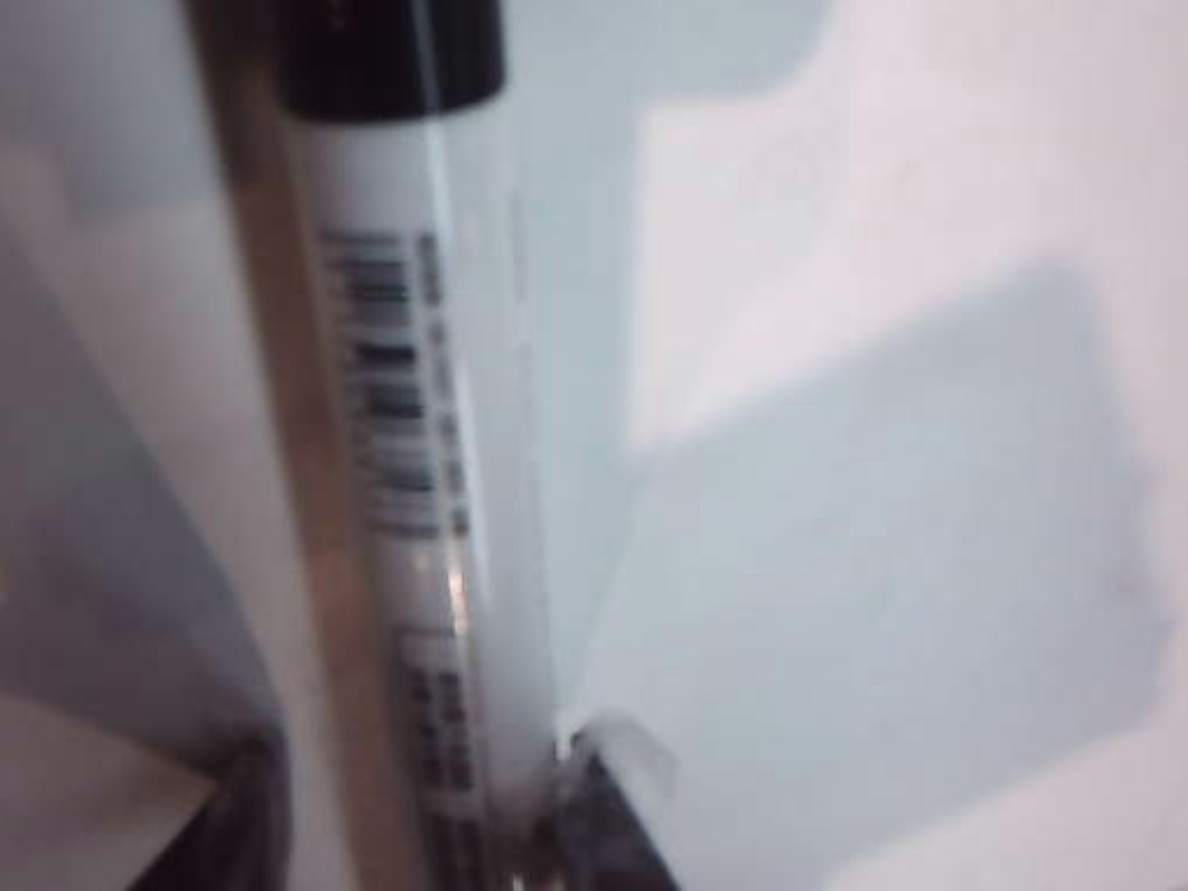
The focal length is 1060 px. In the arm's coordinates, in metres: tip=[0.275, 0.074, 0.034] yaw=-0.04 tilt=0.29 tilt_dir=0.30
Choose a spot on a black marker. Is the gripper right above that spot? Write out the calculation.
Black marker: pixel (388, 353)
Going straight down, the gripper lands at: (427, 740)
Error right in the picture ≈ -0.002 m
Error up in the picture ≈ 0.040 m
Picture right, in the arm's axes = (cos(yaw), sin(yaw)) = (cos(-0.04), sin(-0.04)) = (0.999, -0.040)
Picture up, in the arm's axes = (-sin(yaw), cos(yaw)) = (0.040, 0.999)
Move = error right × picture right + error up × picture up = -0.002 × (0.999, -0.040) + 0.040 × (0.040, 0.999) = (0.000, 0.040) m
Target = tip + move = (0.275, 0.074) + (0.000, 0.040) = (0.275, 0.114) m
Length of the move = √(0.000² + 0.040²) = 0.040 m
Lined up (within 0.02 m)? 0.040 ≥ 0.02, so no
